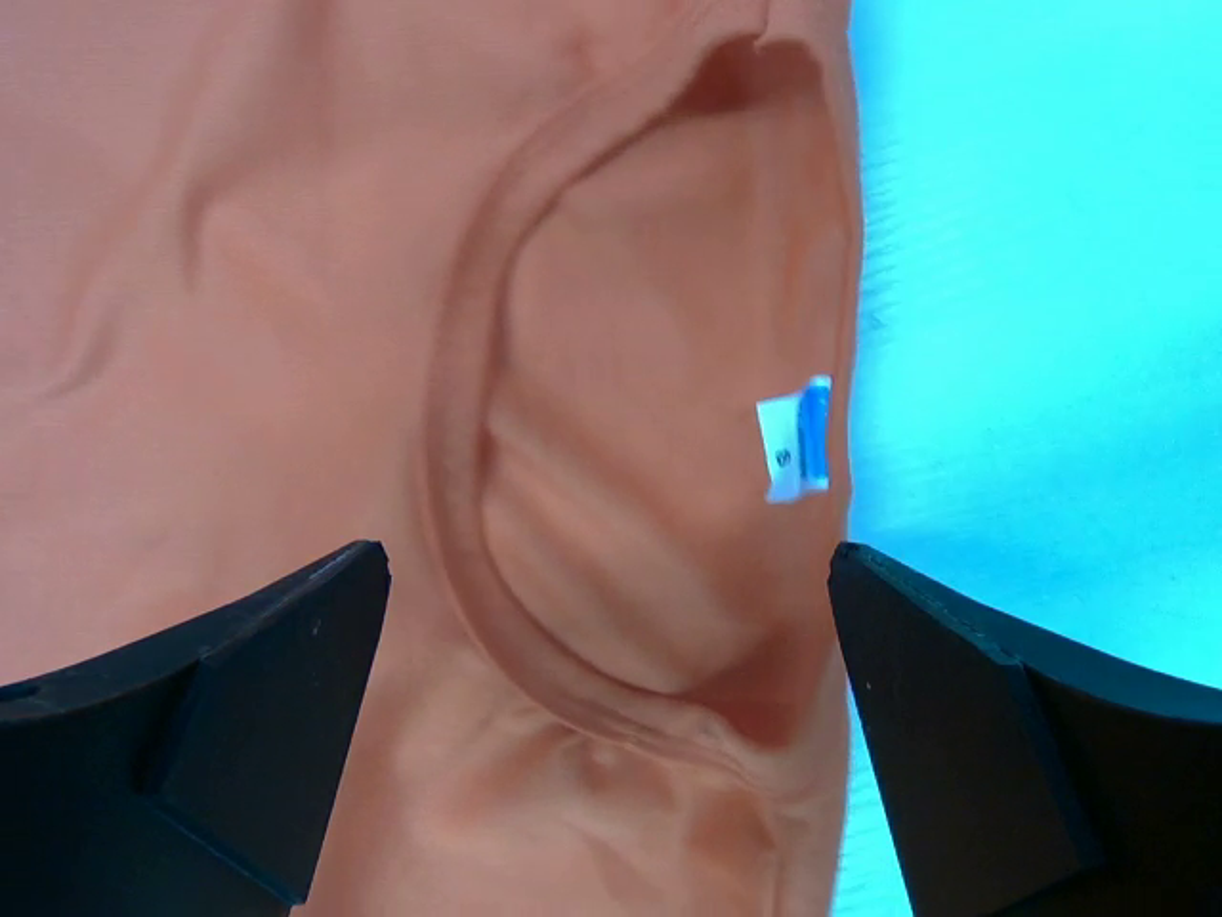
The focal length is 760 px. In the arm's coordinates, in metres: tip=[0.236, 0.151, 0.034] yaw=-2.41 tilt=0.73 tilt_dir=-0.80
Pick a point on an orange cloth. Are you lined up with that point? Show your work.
Orange cloth: at (451, 281)
Spot straight below the gripper: (610, 528)
Gap right in the image: about -0.037 m
Gap up in the image: about 0.057 m
Image right, in the arm's axes = (cos(yaw), sin(yaw)) = (cos(-2.41), sin(-2.41)) = (-0.744, -0.668)
Image up, in the arm's axes = (-sin(yaw), cos(yaw)) = (0.668, -0.744)
Move = gap right * image right + gap up * image up = -0.037 * (-0.744, -0.668) + 0.057 * (0.668, -0.744) = (0.066, -0.018) m
Goal = tip + move = (0.236, 0.151) + (0.066, -0.018) = (0.302, 0.133) m
Distance to move = sqrt(0.066^2 + (-0.018)^2) = 0.068 m
Lined up (within 0.02 m)? 0.068 >= 0.02, so no
